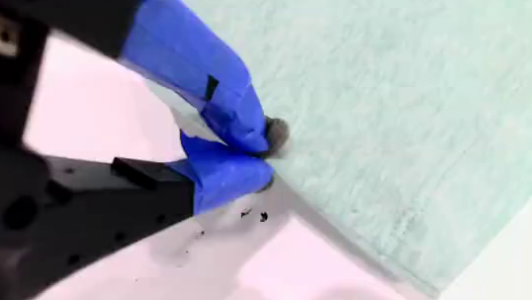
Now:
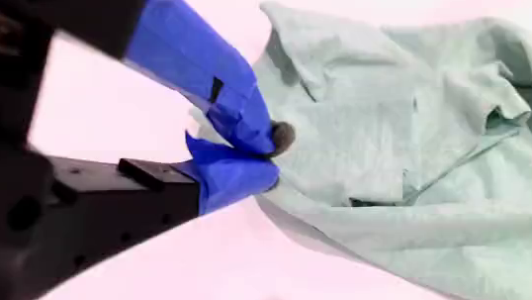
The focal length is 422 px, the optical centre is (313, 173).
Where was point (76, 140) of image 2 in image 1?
out of view
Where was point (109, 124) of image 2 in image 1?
out of view
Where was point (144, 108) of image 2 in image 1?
out of view
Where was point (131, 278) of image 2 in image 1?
out of view
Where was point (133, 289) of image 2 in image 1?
out of view
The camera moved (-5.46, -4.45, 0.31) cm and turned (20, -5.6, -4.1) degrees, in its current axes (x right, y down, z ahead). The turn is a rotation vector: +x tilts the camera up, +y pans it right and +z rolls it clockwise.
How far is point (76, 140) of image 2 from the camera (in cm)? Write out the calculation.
Match in image 1: out of view, so can't triangulate
Depth by eye ≈ 29.9 cm
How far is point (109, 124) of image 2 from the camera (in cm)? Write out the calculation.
Match in image 1: out of view, so can't triangulate
Depth by eye ≈ 30.0 cm
